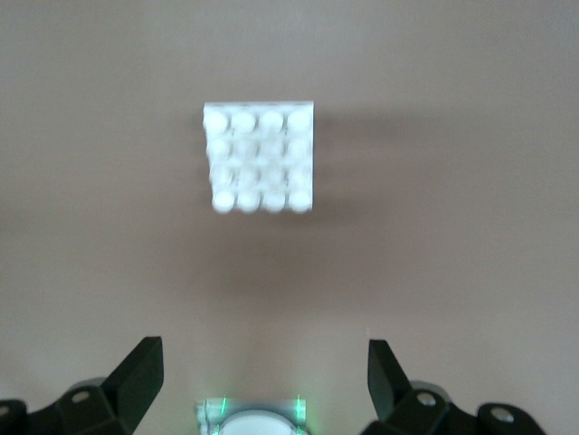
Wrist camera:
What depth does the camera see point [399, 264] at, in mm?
It's roughly 491 mm from the lens.
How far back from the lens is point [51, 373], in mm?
Its depth is about 597 mm.
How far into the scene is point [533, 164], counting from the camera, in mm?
Somewhere near 427 mm.
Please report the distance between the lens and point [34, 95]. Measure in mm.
That's 407 mm.
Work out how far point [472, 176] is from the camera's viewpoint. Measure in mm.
That's 436 mm.
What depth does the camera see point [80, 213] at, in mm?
I'd say 469 mm.
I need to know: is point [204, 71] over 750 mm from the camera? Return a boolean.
false
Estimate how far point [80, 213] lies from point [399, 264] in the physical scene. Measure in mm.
Looks like 443 mm.
